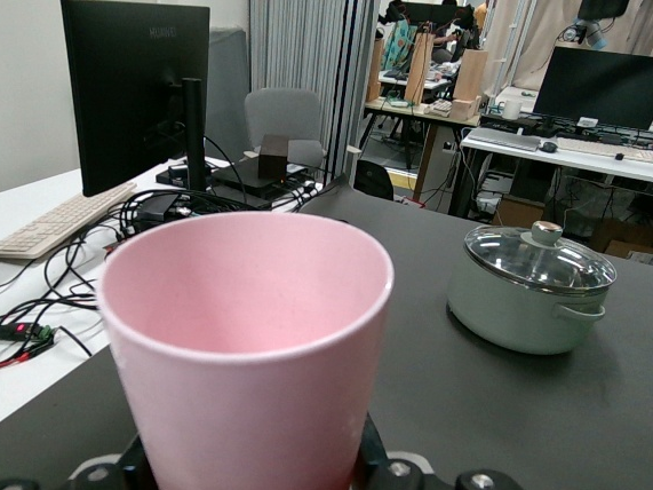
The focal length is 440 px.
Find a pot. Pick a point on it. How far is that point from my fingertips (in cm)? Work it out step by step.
Where the fingertips would meet: pixel (262, 447), depth: about 16.4 cm
Pot: pixel (534, 287), depth: about 65.9 cm
Ahead = object depth - fingertip depth = 65.9 - 16.4 = 49.5 cm
Right of the fingertips: about 37.5 cm
Down from the fingertips: about -5.0 cm
Distance = sqrt(ahead^2 + right^2 + down^2) = sqrt(49.5^2 + 37.5^2 + (-5.0)^2) = 62.3 cm
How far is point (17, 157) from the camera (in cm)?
220.6
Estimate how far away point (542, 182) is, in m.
2.72
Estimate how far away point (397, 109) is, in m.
2.49
